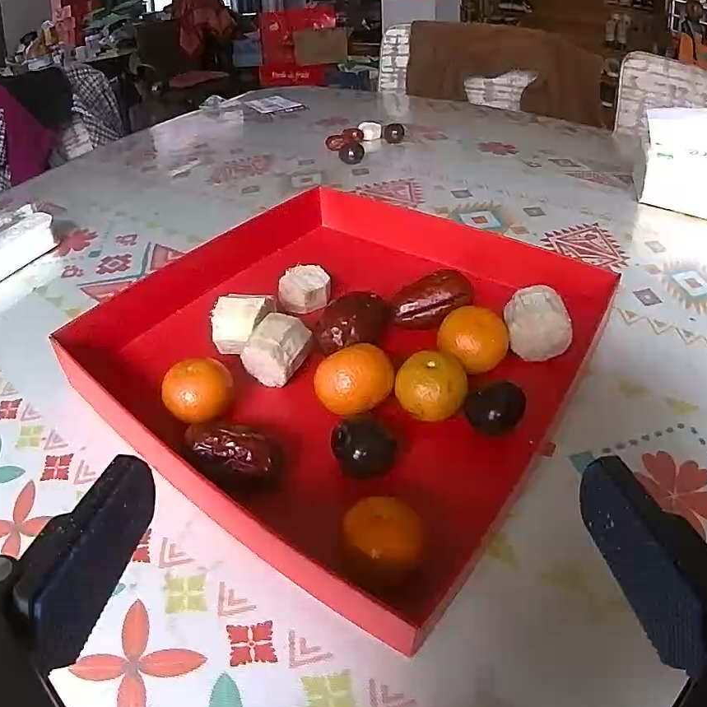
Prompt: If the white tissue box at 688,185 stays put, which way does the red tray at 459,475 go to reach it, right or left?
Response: right

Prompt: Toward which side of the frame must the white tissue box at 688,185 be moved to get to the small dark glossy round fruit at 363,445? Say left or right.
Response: left

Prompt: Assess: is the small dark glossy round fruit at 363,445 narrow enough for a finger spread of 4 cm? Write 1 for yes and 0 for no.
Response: 1

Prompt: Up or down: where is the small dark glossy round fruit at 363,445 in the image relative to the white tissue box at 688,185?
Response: down

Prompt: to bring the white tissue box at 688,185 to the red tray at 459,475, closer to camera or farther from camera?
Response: closer

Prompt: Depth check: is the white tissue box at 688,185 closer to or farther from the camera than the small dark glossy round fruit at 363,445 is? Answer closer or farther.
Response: farther

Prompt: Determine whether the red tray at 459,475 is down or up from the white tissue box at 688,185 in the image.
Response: down

